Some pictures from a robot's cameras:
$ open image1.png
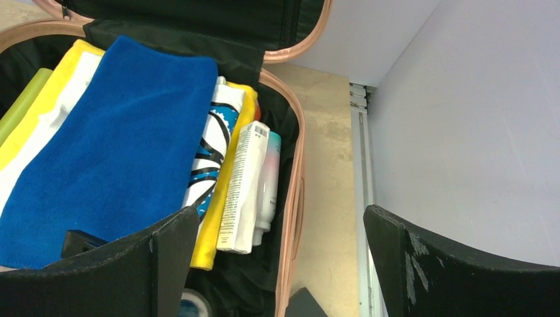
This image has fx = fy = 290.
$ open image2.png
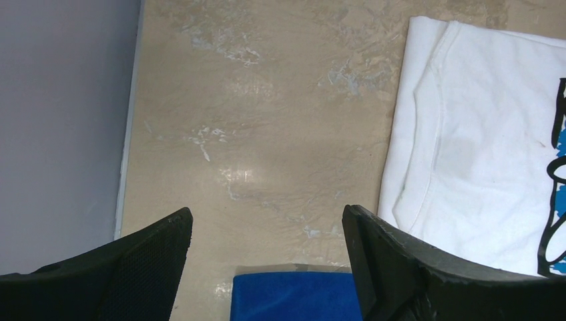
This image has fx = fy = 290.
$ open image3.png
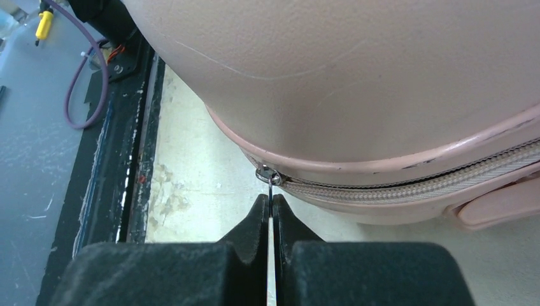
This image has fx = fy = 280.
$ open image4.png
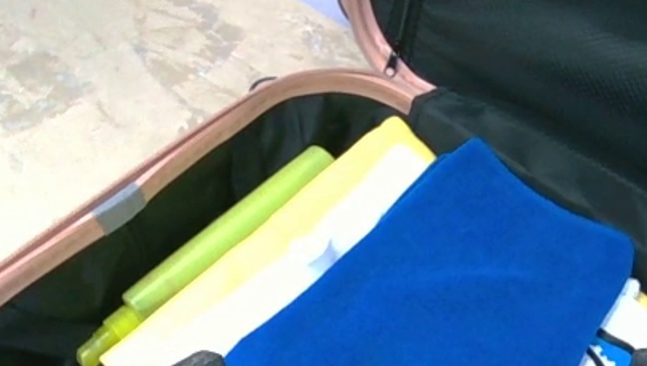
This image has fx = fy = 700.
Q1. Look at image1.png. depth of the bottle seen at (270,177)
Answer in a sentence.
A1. Seen from the camera, the bottle seen at (270,177) lies at a depth of 38.0 centimeters.

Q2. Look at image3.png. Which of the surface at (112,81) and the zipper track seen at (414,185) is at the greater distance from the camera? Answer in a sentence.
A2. Comparing the surface at (112,81) with the zipper track seen at (414,185), the object at greater depth is the surface at (112,81).

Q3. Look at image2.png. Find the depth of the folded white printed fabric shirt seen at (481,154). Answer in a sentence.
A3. The folded white printed fabric shirt seen at (481,154) lies at roughly 29.5 centimeters from the camera.

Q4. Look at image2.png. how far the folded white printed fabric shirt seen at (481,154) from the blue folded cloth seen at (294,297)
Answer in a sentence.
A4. distance from the folded white printed fabric shirt seen at (481,154) to the blue folded cloth seen at (294,297) is roughly 24.0 centimeters

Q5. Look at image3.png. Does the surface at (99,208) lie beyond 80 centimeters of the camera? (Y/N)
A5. N

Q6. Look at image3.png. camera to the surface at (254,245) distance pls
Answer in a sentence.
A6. The scene depth at the surface at (254,245) is 8.0 centimeters.

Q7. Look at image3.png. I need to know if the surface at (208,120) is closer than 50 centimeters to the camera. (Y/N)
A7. Y

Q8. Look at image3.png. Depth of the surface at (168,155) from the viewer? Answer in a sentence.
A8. From where the picture was taken, the surface at (168,155) is about 36.7 centimeters away.

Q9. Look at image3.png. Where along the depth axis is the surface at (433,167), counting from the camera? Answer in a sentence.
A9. The estimated depth of the surface at (433,167) from the camera is 9.5 centimeters.

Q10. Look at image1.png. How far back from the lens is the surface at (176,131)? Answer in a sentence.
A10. The depth of the surface at (176,131) is 34.5 centimeters.

